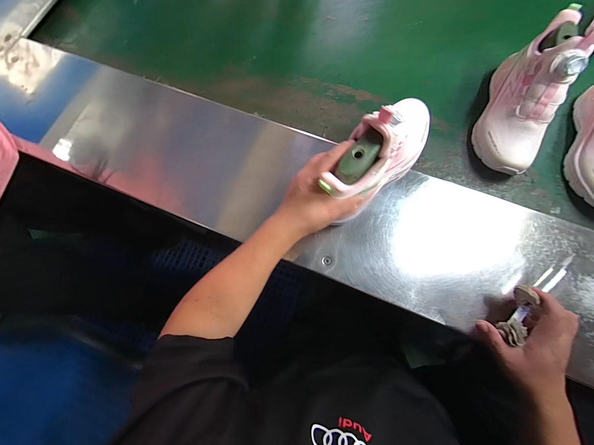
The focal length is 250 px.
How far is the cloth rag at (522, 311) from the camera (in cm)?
35.1
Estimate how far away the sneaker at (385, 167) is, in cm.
37.7
